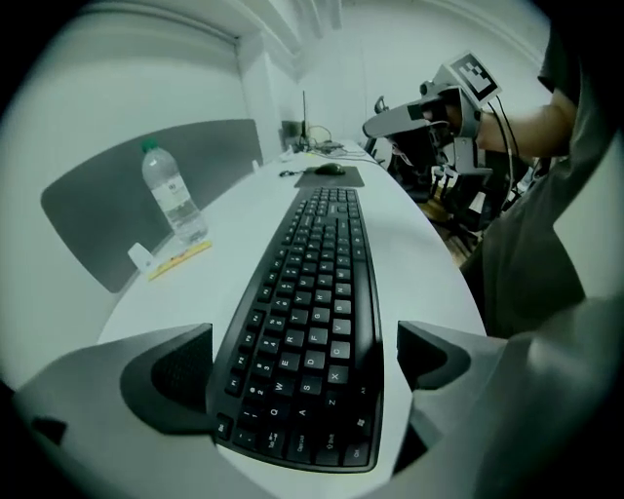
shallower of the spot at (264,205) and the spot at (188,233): spot at (188,233)
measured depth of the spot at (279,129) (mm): 903
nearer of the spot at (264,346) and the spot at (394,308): spot at (264,346)
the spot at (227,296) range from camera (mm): 167
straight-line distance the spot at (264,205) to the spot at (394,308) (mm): 338
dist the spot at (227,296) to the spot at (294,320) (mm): 102
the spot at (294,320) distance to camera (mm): 123
